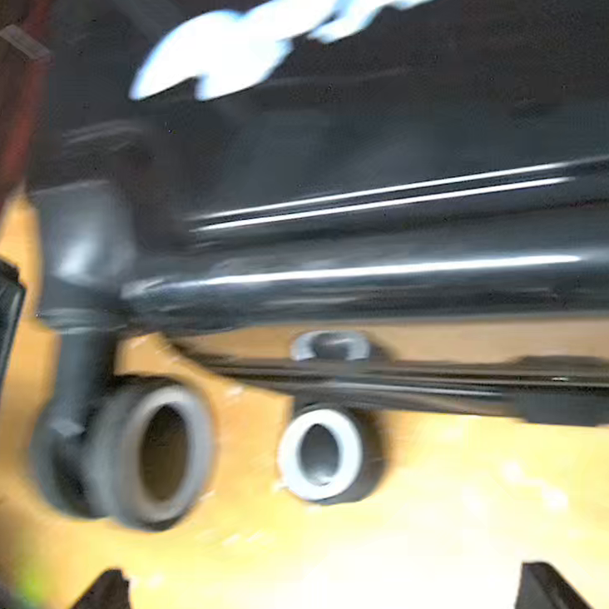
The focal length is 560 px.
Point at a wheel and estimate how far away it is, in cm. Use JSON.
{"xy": [332, 457], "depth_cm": 34.2}
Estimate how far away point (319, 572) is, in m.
0.351
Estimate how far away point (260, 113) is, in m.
0.160
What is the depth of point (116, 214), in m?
0.185
